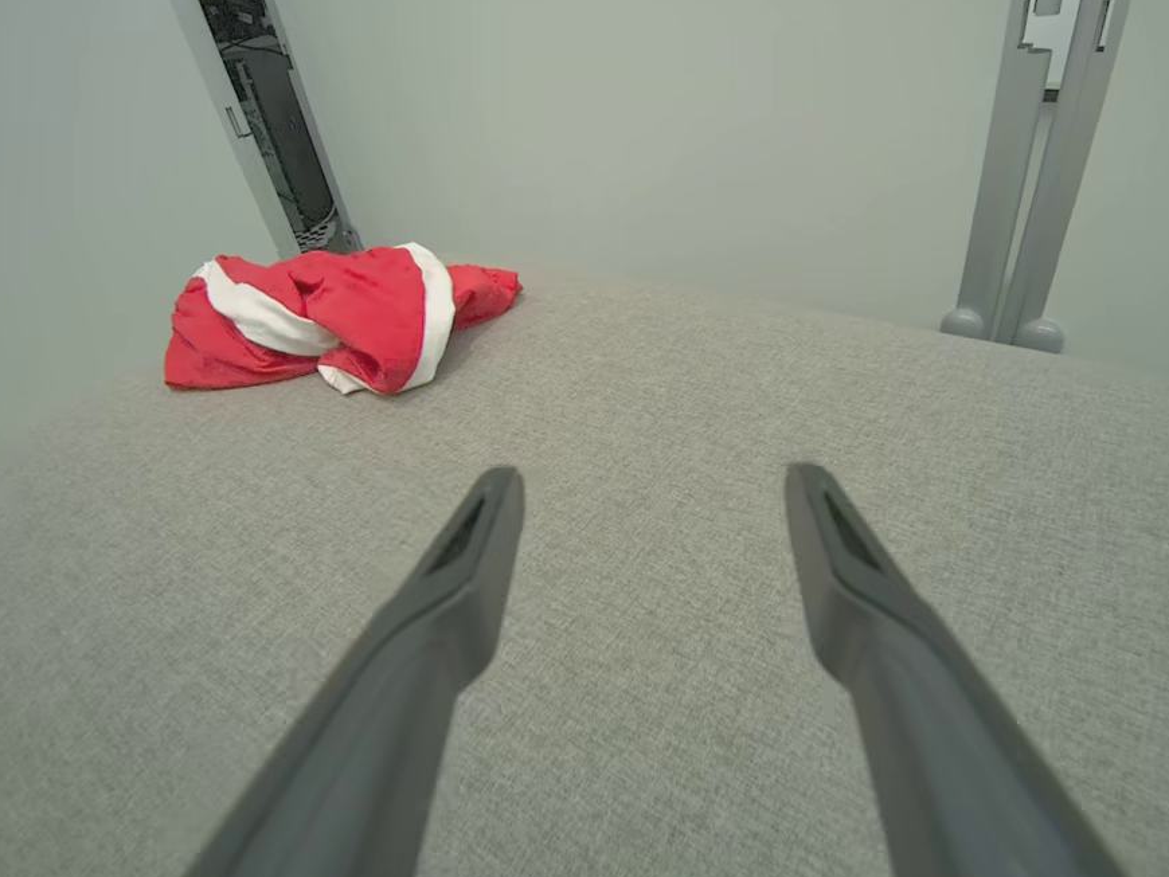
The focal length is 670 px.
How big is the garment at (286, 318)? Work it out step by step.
Actual size ~ 20.9 cm
Opposite edges: (172, 318), (489, 318)
Size in the image = 489 - 172 = 317 px
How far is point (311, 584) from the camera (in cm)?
26.3
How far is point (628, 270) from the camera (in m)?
0.869
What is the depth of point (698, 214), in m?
0.769
